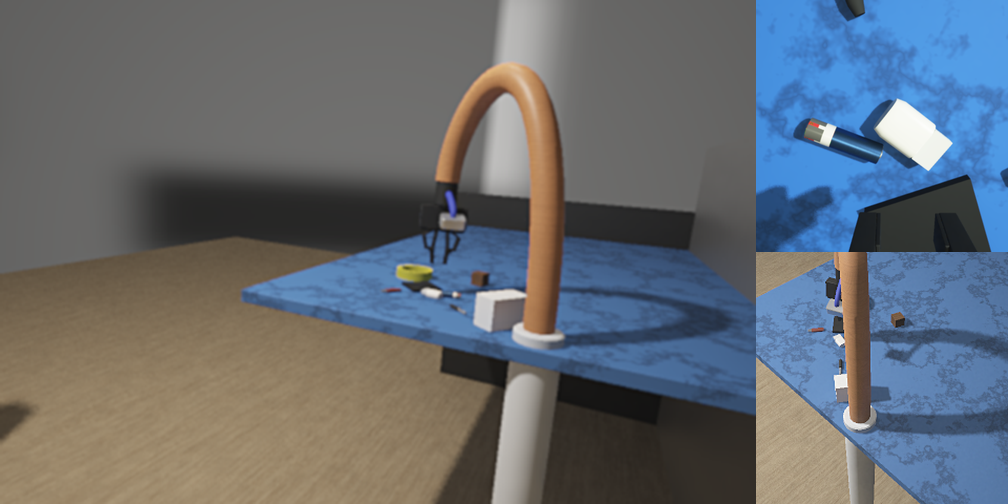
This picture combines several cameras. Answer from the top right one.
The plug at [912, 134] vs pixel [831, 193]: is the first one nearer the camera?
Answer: yes
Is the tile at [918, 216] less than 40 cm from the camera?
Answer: yes
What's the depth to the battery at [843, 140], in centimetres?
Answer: 16.7 cm
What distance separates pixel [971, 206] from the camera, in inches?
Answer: 7.4 in
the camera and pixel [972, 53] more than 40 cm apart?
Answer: no
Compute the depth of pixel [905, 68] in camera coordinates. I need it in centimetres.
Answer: 17.0 cm
